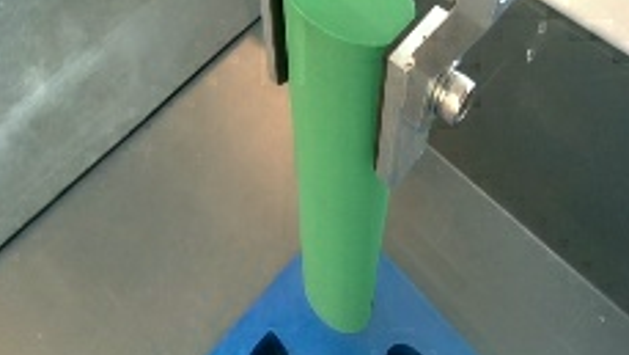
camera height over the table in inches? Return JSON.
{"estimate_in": 14.7}
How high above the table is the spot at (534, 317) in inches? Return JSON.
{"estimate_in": 0.0}
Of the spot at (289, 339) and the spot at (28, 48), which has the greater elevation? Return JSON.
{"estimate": "spot at (28, 48)"}
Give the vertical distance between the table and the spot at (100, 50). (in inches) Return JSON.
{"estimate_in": 2.2}
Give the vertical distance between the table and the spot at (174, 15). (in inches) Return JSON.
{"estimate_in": 1.7}
